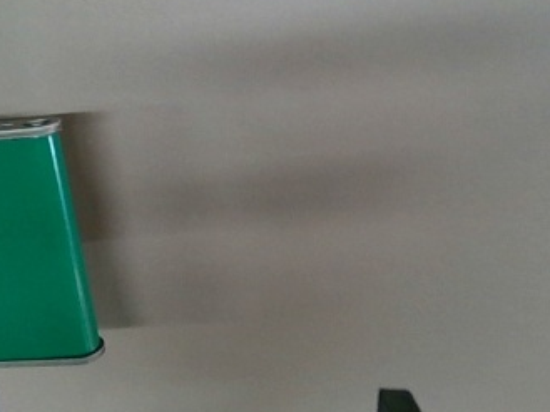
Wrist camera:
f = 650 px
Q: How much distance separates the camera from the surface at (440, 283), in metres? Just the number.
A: 0.476
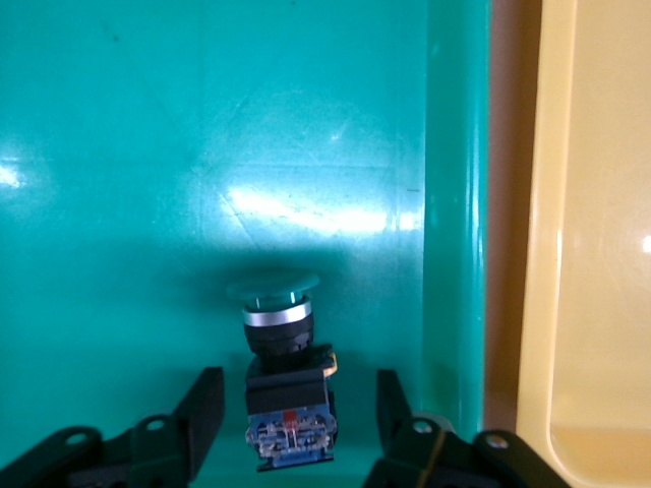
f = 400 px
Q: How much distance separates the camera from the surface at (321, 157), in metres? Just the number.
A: 0.185
